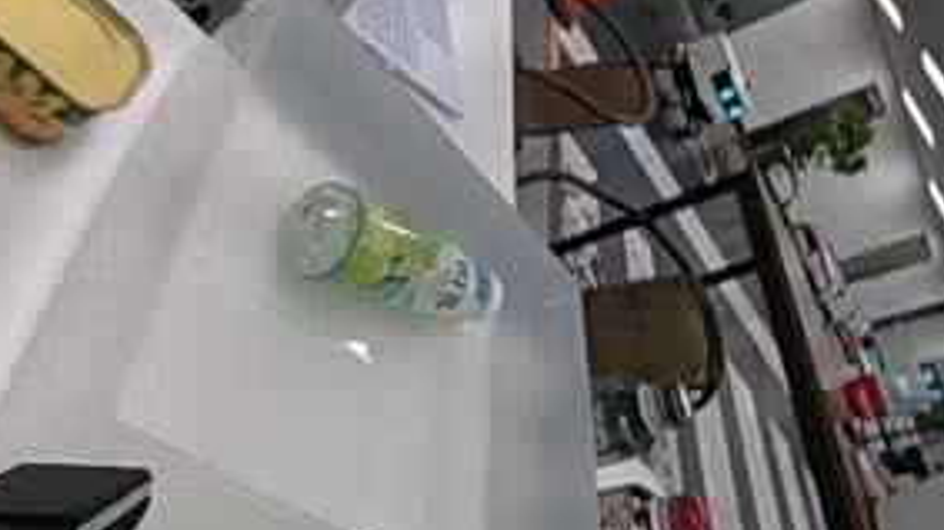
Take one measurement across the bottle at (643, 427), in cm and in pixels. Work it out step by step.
True span ≈ 5.0 cm
Endpoints: (643, 385), (643, 451)
Span in the image = 451 − 385 = 66 px
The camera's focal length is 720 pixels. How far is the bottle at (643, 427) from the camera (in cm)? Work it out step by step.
Depth = focal length × true span / span in the image = 720 × 5.0 / 66 = 54.5 cm
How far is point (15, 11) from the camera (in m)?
0.28
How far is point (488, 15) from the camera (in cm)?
121.4
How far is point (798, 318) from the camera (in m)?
1.40
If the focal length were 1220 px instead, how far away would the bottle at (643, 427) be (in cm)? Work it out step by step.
Depth = focal length × true span / span in the image = 1220 × 5.0 / 66 = 92.4 cm
